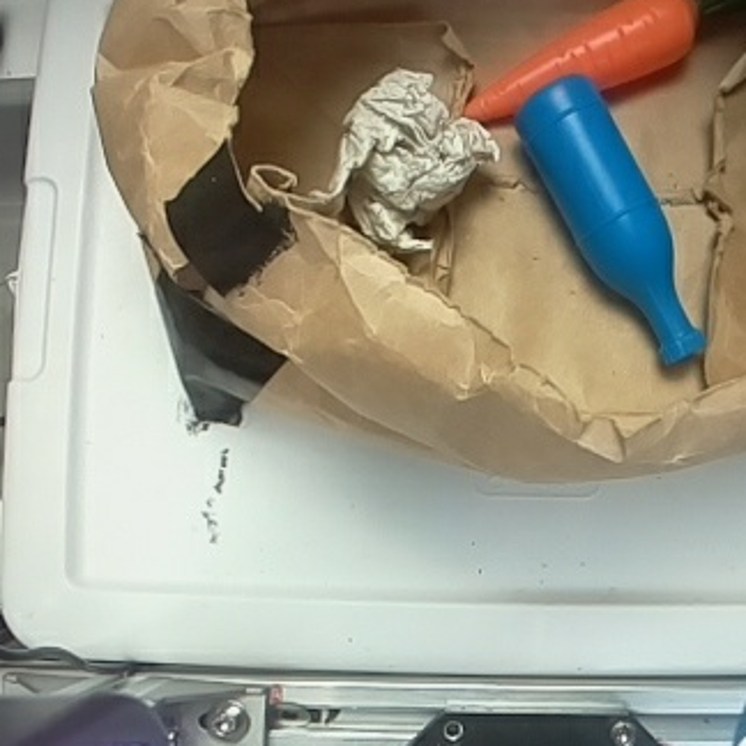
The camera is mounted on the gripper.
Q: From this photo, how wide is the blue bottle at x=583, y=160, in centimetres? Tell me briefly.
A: In reality, the blue bottle at x=583, y=160 is 3.1 cm wide.
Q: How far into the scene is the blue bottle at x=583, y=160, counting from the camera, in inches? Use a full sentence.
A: Along the camera's viewing axis, the blue bottle at x=583, y=160 is 10.6 in out.
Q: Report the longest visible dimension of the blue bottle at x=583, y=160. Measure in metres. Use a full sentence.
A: The estimated length of the blue bottle at x=583, y=160 is 0.110 m.
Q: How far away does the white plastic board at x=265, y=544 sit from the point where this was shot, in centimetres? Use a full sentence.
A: Along the camera's viewing axis, the white plastic board at x=265, y=544 is 28.9 cm out.
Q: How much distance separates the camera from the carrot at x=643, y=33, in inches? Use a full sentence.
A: Measured from the camera, the carrot at x=643, y=33 is 11.0 in away.
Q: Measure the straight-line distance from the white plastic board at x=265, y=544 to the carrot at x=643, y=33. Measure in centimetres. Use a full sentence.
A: The 3D distance between the white plastic board at x=265, y=544 and the carrot at x=643, y=33 comes to 24.0 cm.
